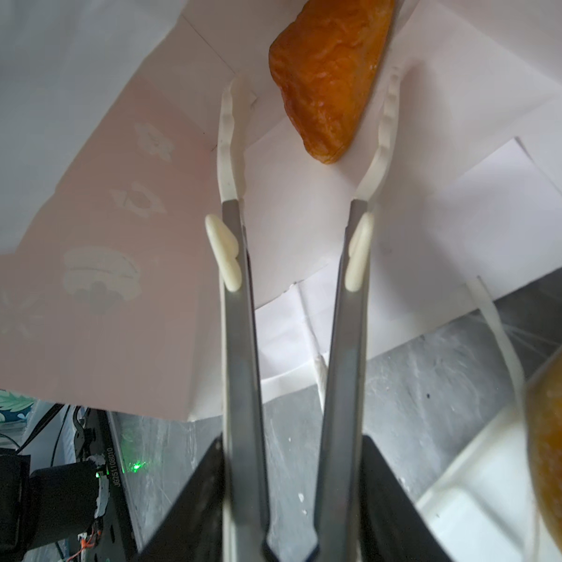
Please report the distance between the fingertips and the white tray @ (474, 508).
[1] 6.2 inches
[2] 3.9 inches
[3] 9.6 inches
[4] 2.5 inches
[2]
